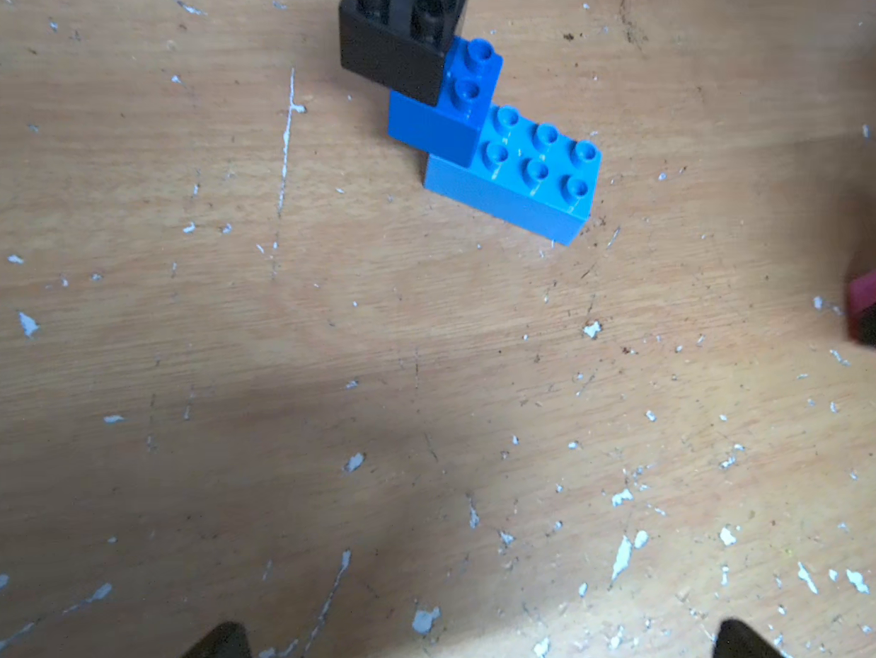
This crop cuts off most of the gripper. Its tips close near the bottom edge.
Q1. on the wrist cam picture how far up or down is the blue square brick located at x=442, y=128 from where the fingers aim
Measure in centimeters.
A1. 8.5 cm up

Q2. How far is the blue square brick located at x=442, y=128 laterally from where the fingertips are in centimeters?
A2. 0.9 cm left

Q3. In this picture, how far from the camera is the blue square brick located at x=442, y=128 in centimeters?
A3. 15.8 cm

